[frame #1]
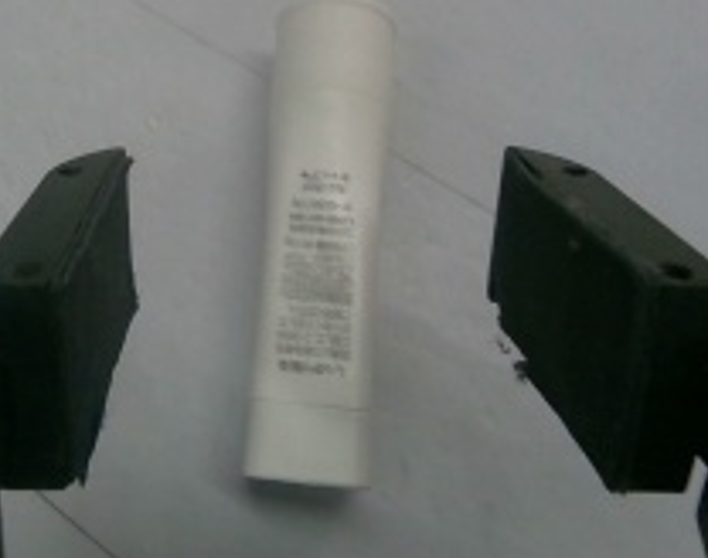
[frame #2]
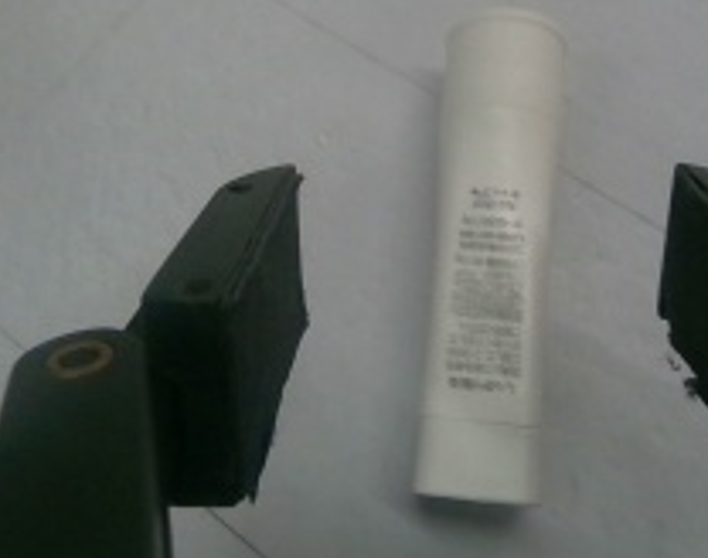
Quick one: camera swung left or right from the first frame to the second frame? left
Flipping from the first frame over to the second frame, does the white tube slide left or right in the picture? right
